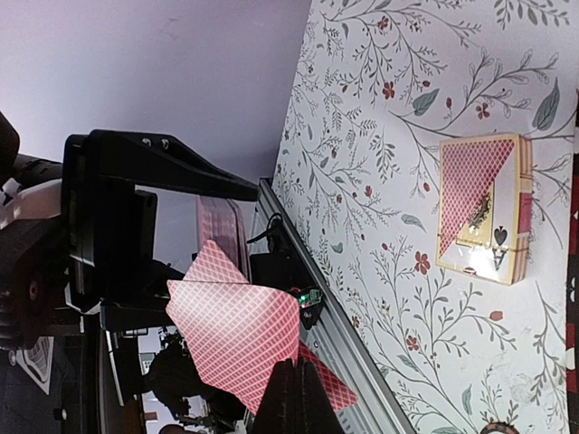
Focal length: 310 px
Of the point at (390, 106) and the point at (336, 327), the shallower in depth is the point at (390, 106).
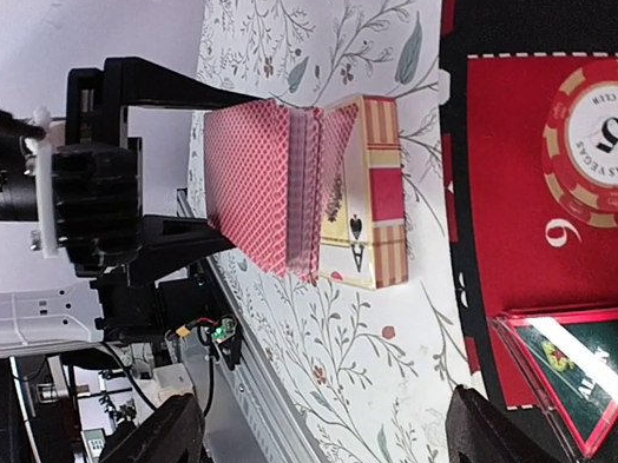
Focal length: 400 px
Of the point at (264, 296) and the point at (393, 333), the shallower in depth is the point at (393, 333).
